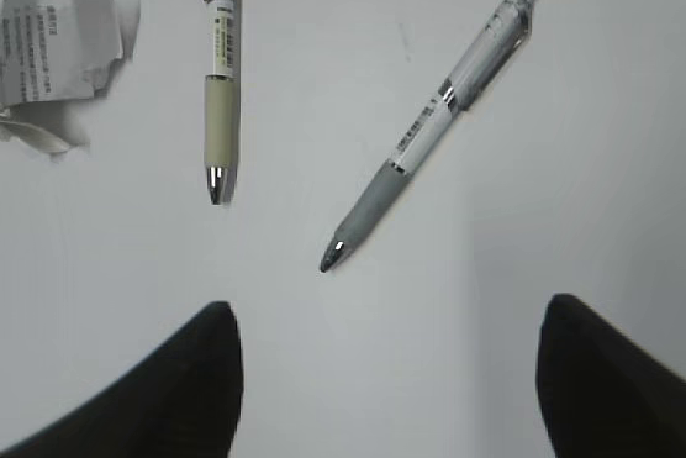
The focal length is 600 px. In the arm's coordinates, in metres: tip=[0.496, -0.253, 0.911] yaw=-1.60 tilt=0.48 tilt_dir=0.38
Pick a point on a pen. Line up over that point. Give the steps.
Pen: at (508, 27)
Where the gripper would land: (448, 284)
Error right in the image ≈ 0.025 m
Error up in the image ≈ 0.099 m
Image right, in the arm's axes = (cos(yaw), sin(yaw)) = (cos(-1.60), sin(-1.60)) = (-0.029, -1.000)
Image up, in the arm's axes = (-sin(yaw), cos(yaw)) = (1.000, -0.029)
Move = error right × image right + error up × image up = 0.025 × (-0.029, -1.000) + 0.099 × (1.000, -0.029) = (0.098, -0.028) m
Goal = tip + move = (0.496, -0.253) + (0.098, -0.028) = (0.594, -0.281) m
Length of the move = √(0.098² + (-0.028)²) = 0.102 m
Lined up before the move (within 0.02 m)? 0.102 ≥ 0.02, so no
